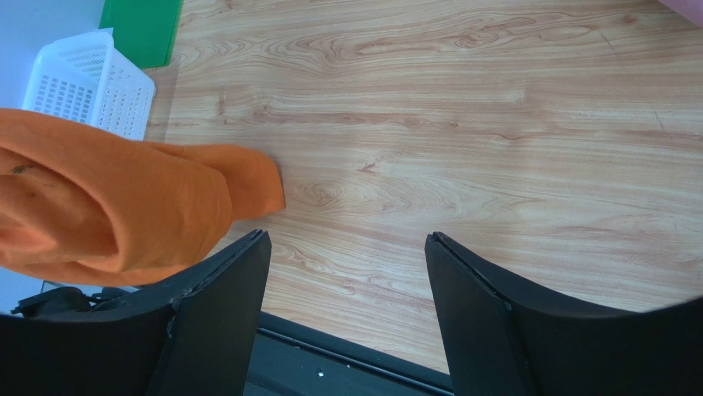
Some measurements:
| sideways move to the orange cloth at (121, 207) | 17.7 cm to the left |
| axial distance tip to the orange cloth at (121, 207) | 8.7 cm |
